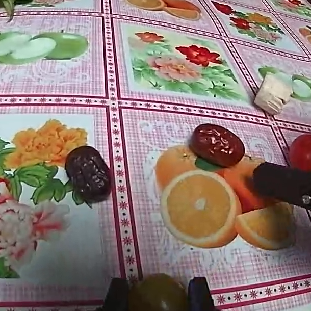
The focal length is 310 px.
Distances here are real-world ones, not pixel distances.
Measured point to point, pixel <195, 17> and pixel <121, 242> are 0.269 m apart.
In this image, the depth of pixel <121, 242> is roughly 0.138 m.
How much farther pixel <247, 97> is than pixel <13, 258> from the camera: 0.122 m.
